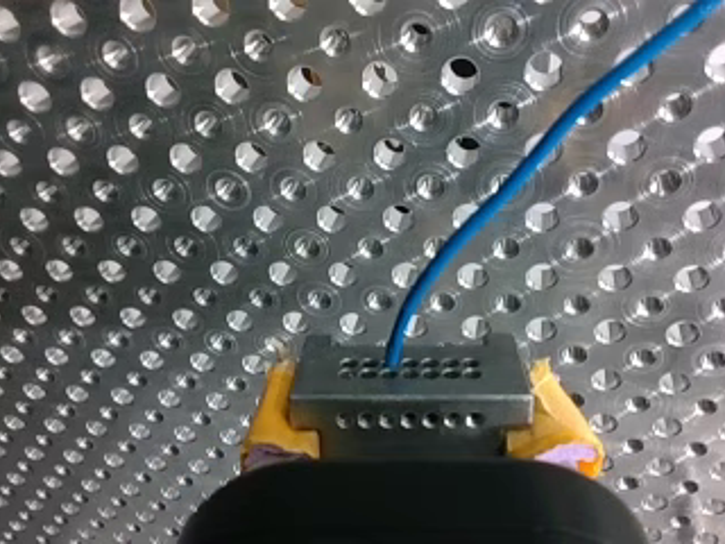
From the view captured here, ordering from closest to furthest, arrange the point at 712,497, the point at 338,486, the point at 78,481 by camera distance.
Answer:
the point at 338,486
the point at 712,497
the point at 78,481

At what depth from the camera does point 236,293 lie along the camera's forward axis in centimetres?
22.7

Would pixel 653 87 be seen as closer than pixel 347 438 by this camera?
No

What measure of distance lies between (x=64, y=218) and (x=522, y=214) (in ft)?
0.47

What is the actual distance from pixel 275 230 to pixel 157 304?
0.06m

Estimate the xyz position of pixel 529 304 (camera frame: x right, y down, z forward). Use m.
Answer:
(0.050, 0.010, 0.203)

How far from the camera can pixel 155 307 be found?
23.9 cm

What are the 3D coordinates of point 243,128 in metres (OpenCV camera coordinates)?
(-0.032, -0.039, 0.190)

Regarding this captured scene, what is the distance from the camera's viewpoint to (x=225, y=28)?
6.88 inches

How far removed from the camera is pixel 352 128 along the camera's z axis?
0.18m

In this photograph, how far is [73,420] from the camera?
0.29m

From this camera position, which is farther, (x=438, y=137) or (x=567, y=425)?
(x=438, y=137)

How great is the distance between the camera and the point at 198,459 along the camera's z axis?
287 millimetres

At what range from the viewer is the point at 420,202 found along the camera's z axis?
19.1cm

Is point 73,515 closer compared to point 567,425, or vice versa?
point 567,425

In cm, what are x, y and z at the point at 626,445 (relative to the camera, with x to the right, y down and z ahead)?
(9.1, 6.0, 23.0)

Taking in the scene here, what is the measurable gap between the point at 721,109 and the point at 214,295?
0.16m

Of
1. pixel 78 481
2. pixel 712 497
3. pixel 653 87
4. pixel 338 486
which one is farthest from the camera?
pixel 78 481

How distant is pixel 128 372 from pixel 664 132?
204mm

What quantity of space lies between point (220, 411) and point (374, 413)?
0.531ft

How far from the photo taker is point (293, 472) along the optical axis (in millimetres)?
82

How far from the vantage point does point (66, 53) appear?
0.621 ft
